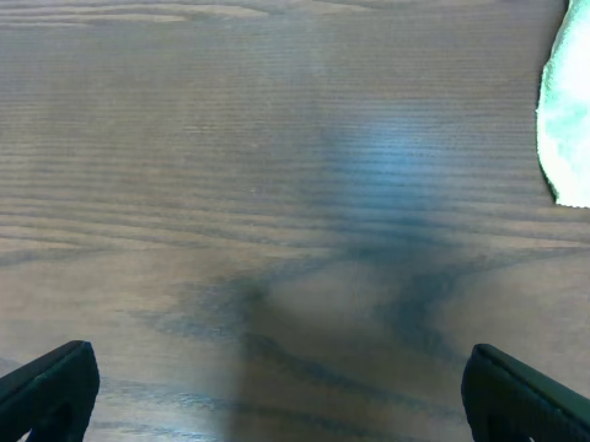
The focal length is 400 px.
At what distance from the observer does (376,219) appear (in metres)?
0.215

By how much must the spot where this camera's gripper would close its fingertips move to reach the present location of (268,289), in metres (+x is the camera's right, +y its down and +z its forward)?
(-0.008, 0.000, 0.106)

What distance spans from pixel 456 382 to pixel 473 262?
0.059 metres

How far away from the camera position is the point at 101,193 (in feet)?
0.748

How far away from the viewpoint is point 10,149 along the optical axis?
0.801ft

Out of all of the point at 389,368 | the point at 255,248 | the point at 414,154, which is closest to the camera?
the point at 389,368

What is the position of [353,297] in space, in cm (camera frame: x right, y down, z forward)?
(2.8, 3.8, 19.8)

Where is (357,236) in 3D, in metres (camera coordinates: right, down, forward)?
(0.032, 0.008, 0.211)

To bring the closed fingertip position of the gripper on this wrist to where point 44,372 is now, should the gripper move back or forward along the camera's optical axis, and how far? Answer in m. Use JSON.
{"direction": "back", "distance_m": 0.020}

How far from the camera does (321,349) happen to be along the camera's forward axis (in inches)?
7.40

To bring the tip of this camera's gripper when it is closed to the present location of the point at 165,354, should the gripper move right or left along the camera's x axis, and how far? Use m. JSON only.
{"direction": "left", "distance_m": 0.057}

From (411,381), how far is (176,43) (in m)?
0.258

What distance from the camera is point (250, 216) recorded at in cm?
21.8

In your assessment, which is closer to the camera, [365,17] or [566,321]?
[566,321]

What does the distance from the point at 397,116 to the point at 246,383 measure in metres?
0.172

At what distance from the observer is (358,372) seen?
18.3 centimetres

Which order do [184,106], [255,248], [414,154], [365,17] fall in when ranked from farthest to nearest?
[365,17], [184,106], [414,154], [255,248]

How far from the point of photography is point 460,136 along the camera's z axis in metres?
0.235

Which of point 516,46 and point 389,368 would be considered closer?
point 389,368

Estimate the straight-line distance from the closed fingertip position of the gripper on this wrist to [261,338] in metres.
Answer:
0.099

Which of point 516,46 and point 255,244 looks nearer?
point 255,244

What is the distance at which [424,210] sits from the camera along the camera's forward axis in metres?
0.216

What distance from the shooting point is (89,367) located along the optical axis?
9.2 cm

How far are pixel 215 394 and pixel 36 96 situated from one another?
0.232 meters

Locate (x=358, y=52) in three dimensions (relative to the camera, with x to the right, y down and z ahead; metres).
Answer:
(0.041, -0.112, 0.265)

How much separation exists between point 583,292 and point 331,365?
0.411ft

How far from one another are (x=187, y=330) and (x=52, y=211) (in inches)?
4.35
